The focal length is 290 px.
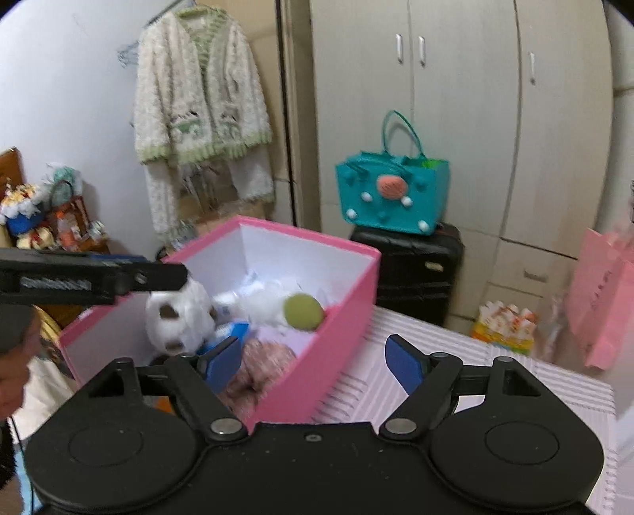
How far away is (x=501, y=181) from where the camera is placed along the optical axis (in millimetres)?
767

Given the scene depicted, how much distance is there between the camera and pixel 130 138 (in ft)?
3.993

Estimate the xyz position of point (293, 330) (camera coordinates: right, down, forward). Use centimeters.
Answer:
(-2.2, 6.2, 32.2)

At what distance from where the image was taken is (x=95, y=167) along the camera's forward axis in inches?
44.17

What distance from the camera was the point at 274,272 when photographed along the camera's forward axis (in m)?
0.408

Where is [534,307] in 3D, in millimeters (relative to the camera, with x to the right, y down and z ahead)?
(851, 126, 895)

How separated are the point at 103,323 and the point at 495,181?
102.1 cm

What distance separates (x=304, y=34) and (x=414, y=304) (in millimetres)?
1151

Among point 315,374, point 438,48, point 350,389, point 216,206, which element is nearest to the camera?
point 315,374

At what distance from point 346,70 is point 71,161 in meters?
1.308

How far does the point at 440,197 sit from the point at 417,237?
14.5cm

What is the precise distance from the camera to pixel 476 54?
1.937 feet

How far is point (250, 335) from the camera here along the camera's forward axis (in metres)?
0.298

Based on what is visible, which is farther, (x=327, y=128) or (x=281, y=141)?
(x=281, y=141)

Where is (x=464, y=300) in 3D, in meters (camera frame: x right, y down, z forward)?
(0.593, 0.100, 1.048)

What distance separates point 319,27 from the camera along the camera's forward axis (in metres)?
0.758

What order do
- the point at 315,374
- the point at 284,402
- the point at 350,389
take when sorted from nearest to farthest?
the point at 284,402, the point at 315,374, the point at 350,389

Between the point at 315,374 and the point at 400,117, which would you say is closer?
the point at 315,374

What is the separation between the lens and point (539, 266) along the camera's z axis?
2.692 feet

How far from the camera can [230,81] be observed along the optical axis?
3.126ft

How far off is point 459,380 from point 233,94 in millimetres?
1235

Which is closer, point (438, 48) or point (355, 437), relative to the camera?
point (355, 437)

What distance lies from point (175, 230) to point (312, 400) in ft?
3.423
